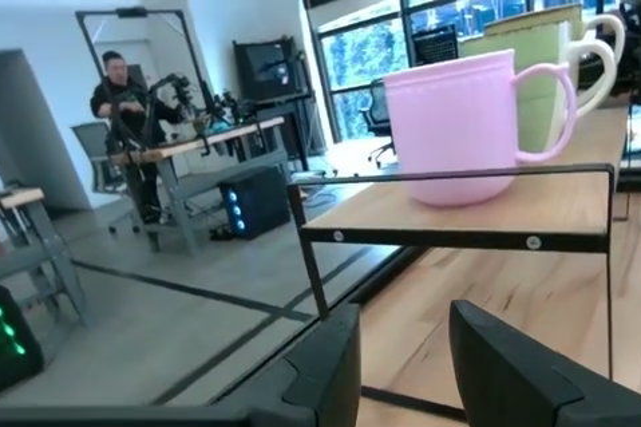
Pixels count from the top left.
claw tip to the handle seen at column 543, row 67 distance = 21.8 centimeters
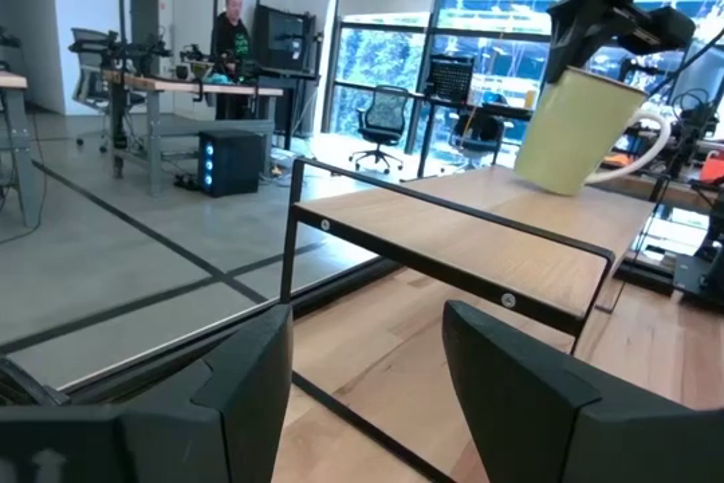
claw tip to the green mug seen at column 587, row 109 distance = 42.3 centimeters
